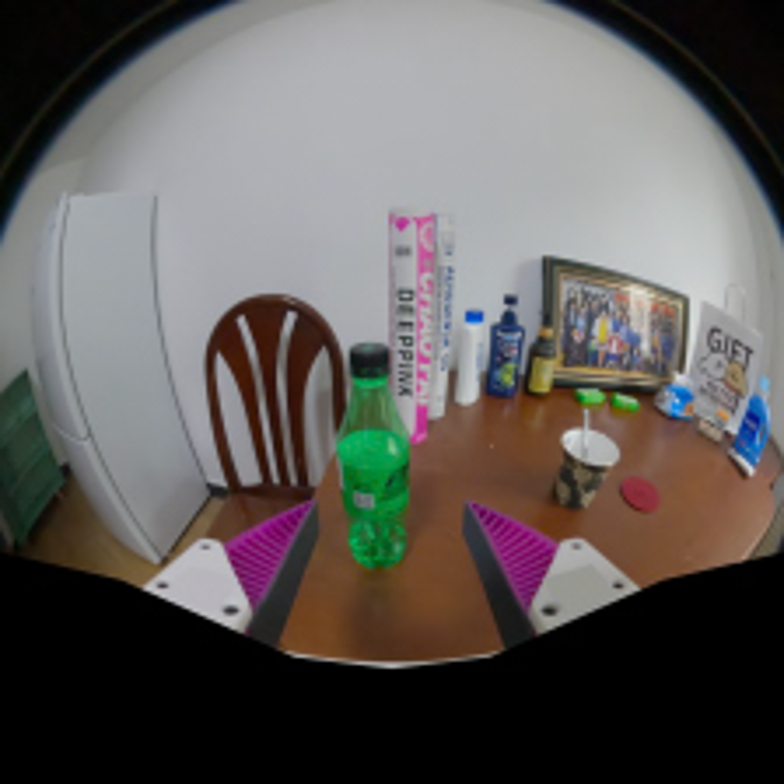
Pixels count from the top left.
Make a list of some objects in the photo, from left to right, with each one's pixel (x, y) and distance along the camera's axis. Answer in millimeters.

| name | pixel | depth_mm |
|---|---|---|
| wooden chair | [274, 320] | 743 |
| green plastic bottle | [372, 442] | 240 |
| pink and white box | [411, 236] | 398 |
| white bottle | [470, 341] | 620 |
| dark blue pump bottle | [505, 337] | 646 |
| brown bottle | [544, 351] | 665 |
| patterned paper cup | [589, 460] | 385 |
| framed group photo | [614, 330] | 704 |

